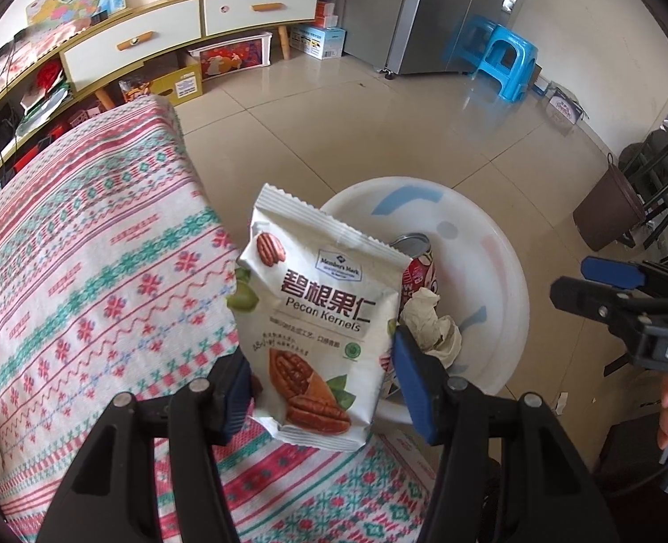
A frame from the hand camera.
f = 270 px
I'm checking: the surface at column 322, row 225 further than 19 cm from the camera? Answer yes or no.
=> No.
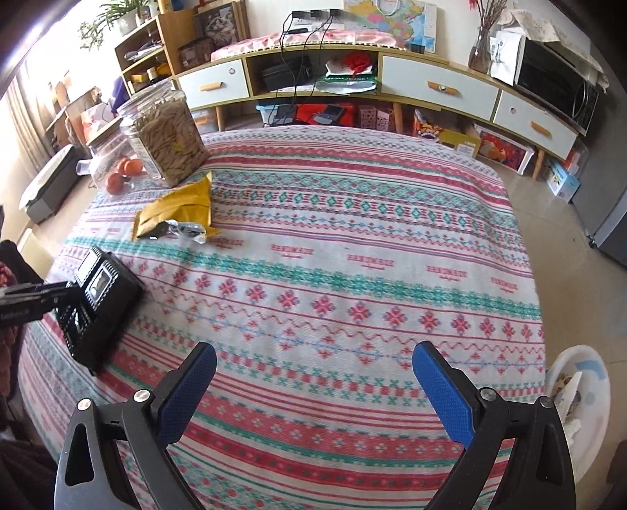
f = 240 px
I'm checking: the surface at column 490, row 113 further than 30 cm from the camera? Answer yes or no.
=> Yes.
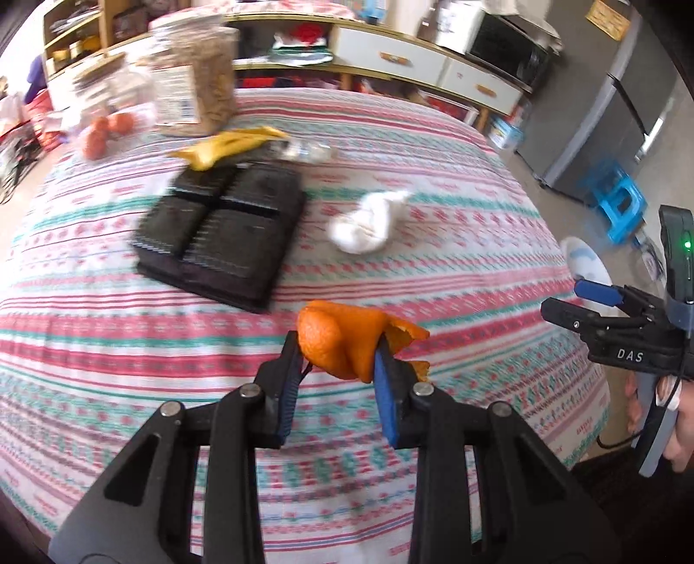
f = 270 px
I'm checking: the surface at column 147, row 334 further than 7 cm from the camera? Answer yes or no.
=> Yes.
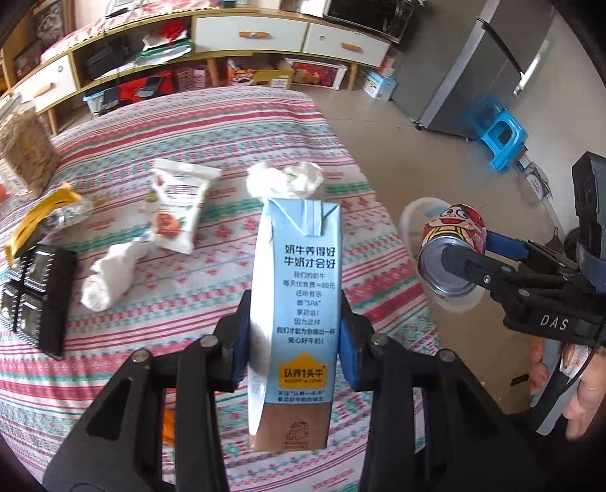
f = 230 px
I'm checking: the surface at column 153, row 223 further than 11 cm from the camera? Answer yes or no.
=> Yes.
